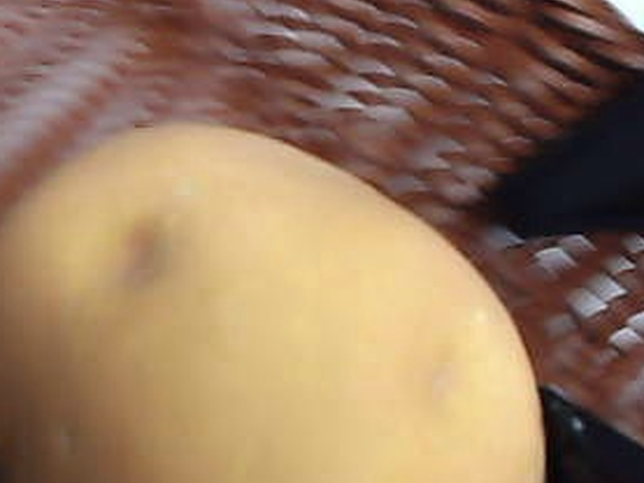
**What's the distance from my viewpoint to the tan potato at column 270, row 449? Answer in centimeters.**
About 9.1 centimeters.

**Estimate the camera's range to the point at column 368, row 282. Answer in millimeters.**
About 102 millimeters.

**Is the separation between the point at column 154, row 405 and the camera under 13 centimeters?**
Yep.

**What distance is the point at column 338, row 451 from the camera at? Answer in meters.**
About 0.092 meters.

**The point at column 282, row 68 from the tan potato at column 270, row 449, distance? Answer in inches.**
About 6.6 inches.

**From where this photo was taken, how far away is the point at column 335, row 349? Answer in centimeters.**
About 9.6 centimeters.

